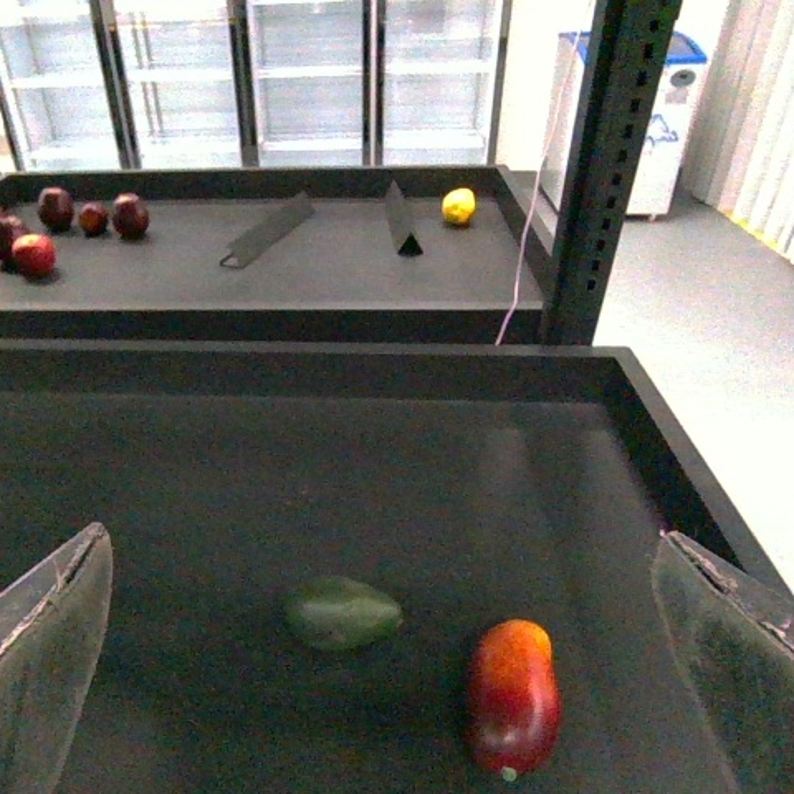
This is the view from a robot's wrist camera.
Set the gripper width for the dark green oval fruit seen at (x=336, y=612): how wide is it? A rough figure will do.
2 inches
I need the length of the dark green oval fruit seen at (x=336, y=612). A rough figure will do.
4 inches
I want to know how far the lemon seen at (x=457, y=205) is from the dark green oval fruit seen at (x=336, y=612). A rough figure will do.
42 inches
